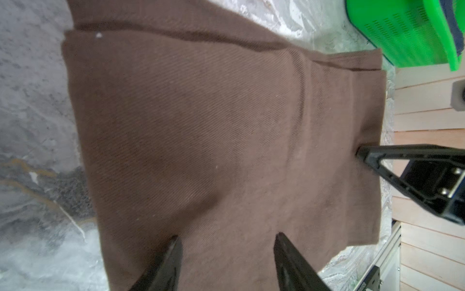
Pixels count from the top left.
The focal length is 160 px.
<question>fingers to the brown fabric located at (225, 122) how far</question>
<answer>2.8 inches.</answer>
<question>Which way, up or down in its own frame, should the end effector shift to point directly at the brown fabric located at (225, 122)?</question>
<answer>Up.</answer>
